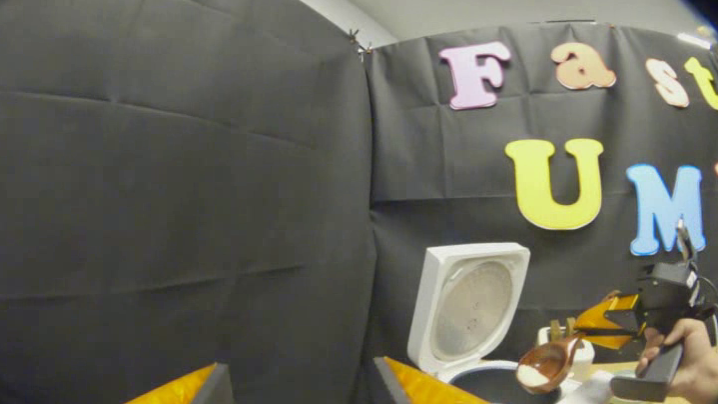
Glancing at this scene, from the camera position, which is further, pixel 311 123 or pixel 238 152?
pixel 311 123

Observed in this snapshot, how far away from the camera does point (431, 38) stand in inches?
49.96

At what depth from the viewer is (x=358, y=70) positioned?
1.347 metres

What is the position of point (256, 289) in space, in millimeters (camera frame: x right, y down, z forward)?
(-260, 255, 758)

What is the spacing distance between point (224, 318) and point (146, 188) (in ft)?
1.285

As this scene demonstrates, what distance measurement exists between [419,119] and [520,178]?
47.7 cm

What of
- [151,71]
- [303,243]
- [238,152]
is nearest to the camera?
[151,71]

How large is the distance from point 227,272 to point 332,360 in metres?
0.567

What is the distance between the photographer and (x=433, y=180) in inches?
44.90

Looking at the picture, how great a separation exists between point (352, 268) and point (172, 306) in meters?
0.671

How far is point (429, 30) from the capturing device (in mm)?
2902

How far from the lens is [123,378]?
412 millimetres

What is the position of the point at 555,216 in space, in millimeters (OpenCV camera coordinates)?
(637, 37, 884)

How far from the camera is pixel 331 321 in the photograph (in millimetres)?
992

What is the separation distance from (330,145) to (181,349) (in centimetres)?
85.3

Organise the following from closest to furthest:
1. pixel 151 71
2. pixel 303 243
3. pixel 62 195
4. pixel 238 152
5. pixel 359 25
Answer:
pixel 62 195
pixel 151 71
pixel 238 152
pixel 303 243
pixel 359 25

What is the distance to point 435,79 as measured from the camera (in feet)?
4.012

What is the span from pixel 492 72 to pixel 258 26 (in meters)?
0.872

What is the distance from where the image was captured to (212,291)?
0.647 metres

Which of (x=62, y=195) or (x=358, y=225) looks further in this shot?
(x=358, y=225)

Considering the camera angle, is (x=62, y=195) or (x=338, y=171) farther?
(x=338, y=171)

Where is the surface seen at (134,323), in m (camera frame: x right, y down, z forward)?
(-0.432, 0.270, 0.468)

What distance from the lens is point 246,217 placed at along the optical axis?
0.757 meters
